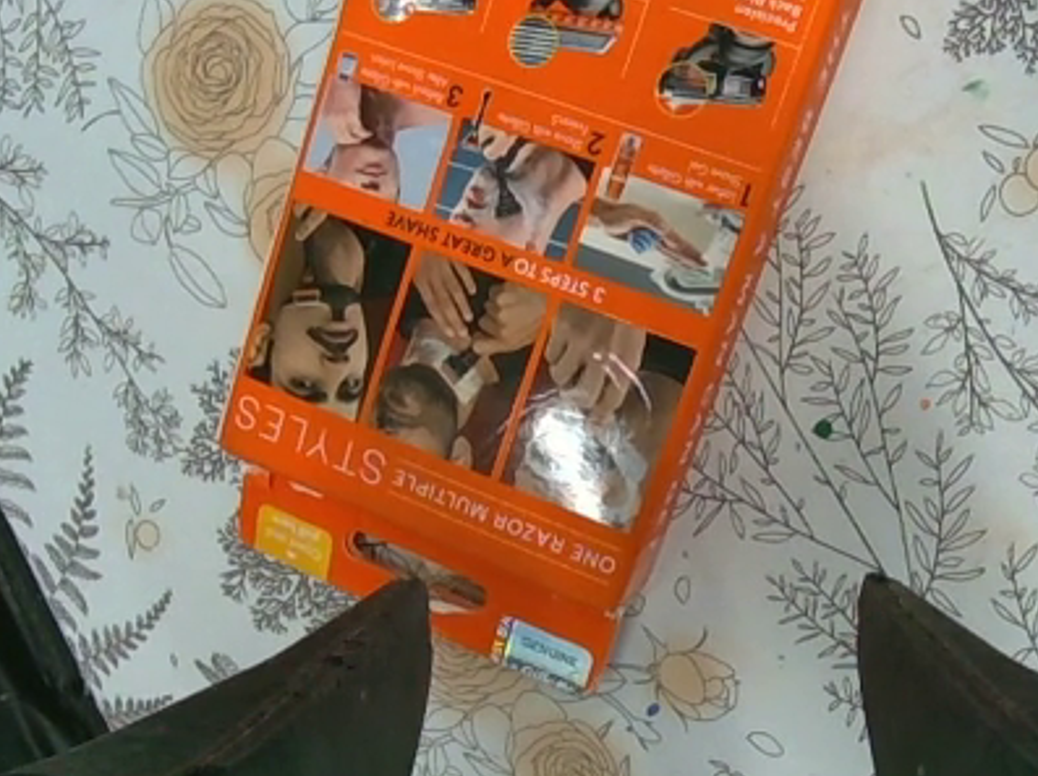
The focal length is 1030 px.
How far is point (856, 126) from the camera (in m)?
0.215
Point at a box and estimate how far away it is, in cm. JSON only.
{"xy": [594, 27], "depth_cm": 20.0}
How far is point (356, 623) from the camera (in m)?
0.123
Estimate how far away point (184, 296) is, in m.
0.255
